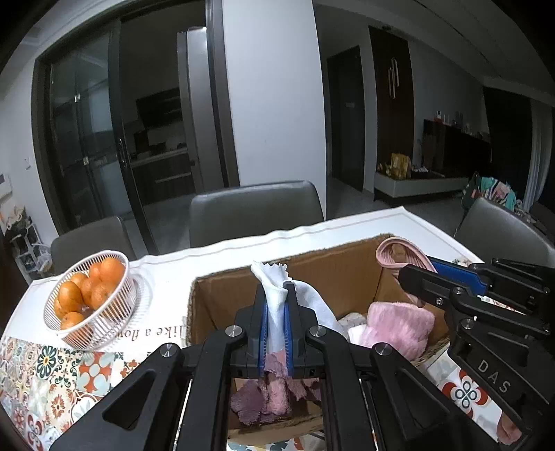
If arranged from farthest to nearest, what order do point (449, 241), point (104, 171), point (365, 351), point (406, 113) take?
point (104, 171) → point (406, 113) → point (449, 241) → point (365, 351)

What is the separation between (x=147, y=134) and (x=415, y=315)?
3.70m

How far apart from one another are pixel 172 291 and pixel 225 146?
101.1 cm

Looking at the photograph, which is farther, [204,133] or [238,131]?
[204,133]

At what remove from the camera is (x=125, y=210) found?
141.4 cm

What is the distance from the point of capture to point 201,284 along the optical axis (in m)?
0.20

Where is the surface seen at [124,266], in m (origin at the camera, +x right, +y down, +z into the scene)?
(-0.323, 0.065, 0.371)

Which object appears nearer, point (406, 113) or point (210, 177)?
point (210, 177)

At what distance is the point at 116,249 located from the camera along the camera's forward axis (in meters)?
0.50

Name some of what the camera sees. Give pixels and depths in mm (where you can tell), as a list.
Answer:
- open cardboard box (330,267): 229 mm
- pink ribbed band (402,255)
- patterned tablecloth (42,375)
- white cloth (278,305): 104 mm

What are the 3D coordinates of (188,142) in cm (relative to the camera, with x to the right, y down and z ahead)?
(-60.6, -66.3, 131.5)

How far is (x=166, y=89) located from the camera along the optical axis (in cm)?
230.8

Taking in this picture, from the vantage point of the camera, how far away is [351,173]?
2954mm

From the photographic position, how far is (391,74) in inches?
65.44

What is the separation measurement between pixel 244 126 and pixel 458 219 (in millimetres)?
2570

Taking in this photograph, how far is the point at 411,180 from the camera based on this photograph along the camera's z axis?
2011mm

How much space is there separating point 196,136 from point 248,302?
1.38 metres

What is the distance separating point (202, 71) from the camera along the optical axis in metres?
1.01
